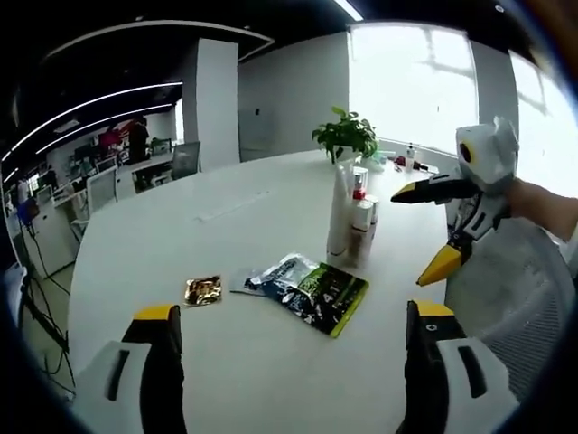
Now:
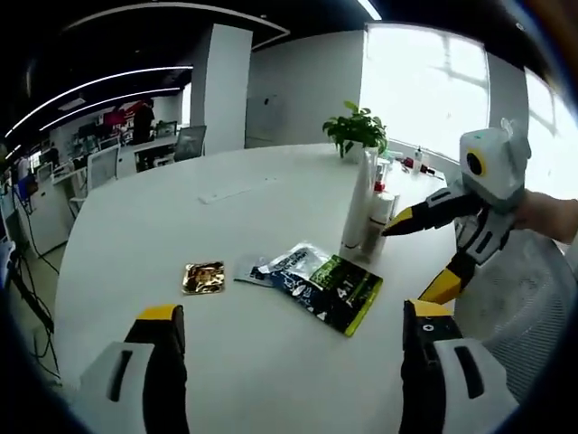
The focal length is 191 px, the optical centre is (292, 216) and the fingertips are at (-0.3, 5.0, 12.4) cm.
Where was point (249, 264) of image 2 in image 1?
[243, 276]
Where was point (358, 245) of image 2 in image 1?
[343, 252]
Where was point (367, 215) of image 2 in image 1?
[348, 223]
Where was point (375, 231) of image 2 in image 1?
[357, 237]
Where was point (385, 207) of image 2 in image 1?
[364, 215]
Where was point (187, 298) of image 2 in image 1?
[189, 310]
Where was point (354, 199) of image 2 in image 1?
[334, 209]
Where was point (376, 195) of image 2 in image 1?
[355, 204]
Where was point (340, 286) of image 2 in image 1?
[326, 291]
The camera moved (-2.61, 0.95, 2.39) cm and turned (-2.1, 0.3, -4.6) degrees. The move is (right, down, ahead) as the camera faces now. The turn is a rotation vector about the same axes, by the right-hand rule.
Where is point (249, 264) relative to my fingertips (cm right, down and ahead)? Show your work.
Match in image 1: (243, 276)
Lens distortion: too large to triangulate
Estimated depth ≈ 29.0 cm
Right of the camera ≈ -6.8 cm
Down from the camera ≈ 7.5 cm
Offset = (right, down, depth) - fingertips = (-6.8, 7.5, 29.0) - (-0.3, 5.0, 12.4) = (-6.5, 2.5, 16.6) cm
Between the fingers? no
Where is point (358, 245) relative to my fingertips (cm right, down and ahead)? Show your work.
Match in image 1: (343, 252)
Lens distortion: too large to triangulate
Estimated depth ≈ 29.5 cm
Right of the camera ≈ 10.5 cm
Down from the camera ≈ 4.6 cm
Offset = (right, down, depth) - fingertips = (10.5, 4.6, 29.5) - (-0.3, 5.0, 12.4) = (10.8, -0.4, 17.1) cm
Between the fingers? no
